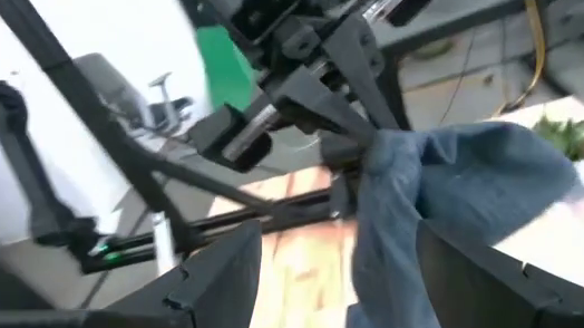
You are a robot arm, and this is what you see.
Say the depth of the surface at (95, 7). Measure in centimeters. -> 277
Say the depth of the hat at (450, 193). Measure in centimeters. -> 17
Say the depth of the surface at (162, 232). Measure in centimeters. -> 67
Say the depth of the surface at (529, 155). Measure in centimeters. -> 17
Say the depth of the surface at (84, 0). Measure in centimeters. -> 270
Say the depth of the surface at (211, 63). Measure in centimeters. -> 321
